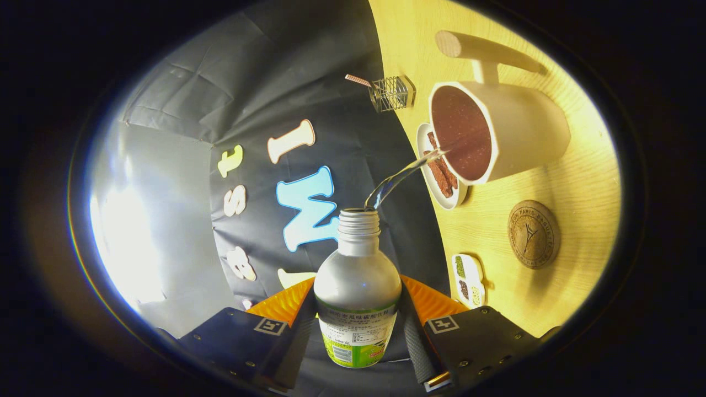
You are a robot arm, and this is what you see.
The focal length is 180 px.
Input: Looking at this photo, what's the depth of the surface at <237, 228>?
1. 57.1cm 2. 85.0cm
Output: 2.
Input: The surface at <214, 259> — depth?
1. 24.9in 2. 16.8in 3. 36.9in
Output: 3.
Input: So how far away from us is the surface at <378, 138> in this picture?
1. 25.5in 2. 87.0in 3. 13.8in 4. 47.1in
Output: 1.
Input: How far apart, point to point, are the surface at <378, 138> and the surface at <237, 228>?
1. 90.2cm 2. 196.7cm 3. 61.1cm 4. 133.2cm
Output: 1.
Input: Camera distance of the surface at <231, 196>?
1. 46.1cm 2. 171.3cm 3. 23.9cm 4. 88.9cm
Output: 4.
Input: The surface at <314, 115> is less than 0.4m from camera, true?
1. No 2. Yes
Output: 1.
